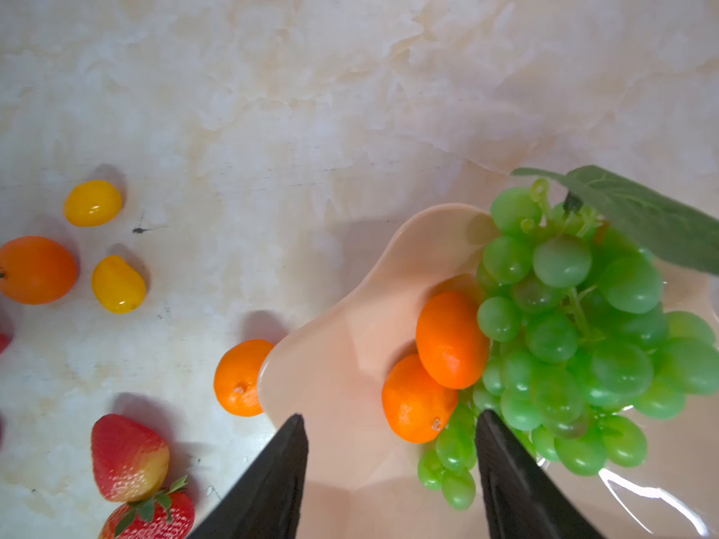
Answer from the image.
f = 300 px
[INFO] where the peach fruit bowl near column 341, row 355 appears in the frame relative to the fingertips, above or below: above
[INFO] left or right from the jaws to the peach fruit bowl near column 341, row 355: left
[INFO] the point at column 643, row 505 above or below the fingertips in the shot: below
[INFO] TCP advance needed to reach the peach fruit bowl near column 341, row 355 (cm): 6.0
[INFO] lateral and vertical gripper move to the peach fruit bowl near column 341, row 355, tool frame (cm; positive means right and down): [-2.8, 2.6]
